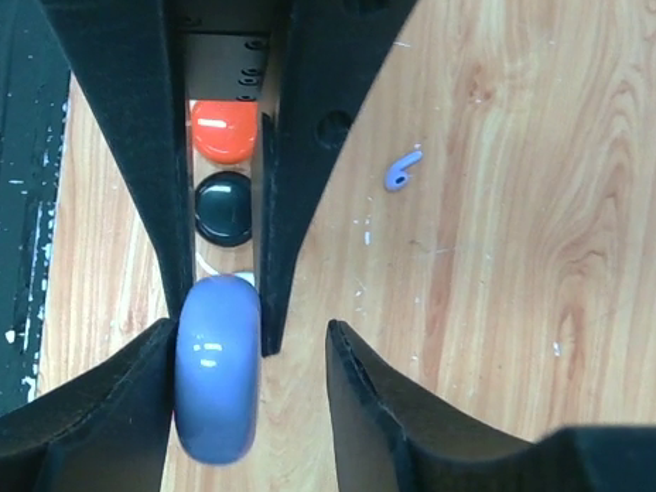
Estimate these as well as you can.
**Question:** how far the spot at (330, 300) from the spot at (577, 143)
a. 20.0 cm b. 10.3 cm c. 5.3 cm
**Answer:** a.

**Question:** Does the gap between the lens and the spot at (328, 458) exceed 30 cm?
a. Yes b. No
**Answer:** a.

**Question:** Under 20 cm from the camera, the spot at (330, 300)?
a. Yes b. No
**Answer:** b.

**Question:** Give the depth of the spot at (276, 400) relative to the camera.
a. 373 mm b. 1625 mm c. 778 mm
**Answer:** a.

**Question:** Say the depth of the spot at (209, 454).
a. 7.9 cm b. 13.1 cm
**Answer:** b.

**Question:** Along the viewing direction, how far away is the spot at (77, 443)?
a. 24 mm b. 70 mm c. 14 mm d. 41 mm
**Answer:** b.

